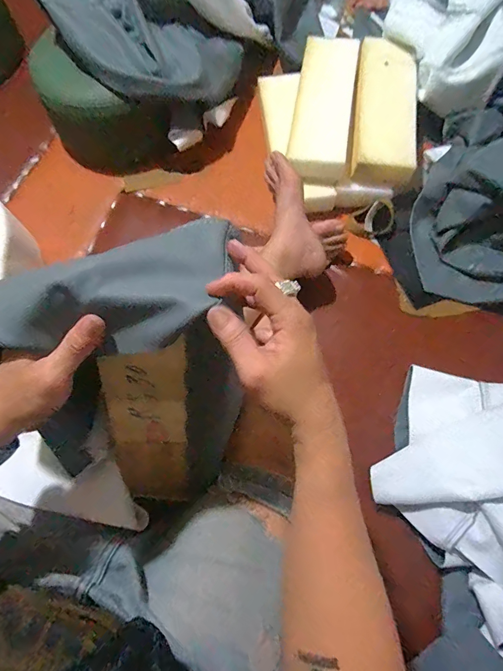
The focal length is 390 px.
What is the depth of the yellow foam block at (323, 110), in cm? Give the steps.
Edges: (330, 39), (314, 183)
Actual span ≈ 32.0 cm
Span in the image = √((330 - 314)² + (183 - 39)²) = 145 px
Depth = focal length × actual span / span in the image = 390 × 32.0 / 145 = 86.1 cm
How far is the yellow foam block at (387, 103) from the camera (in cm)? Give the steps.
Edges: (387, 40), (376, 185)
Actual span ≈ 31.9 cm
Span in the image = √((387 - 376)² + (185 - 40)²) = 145 px
Depth = focal length × actual span / span in the image = 390 × 31.9 / 145 = 85.8 cm
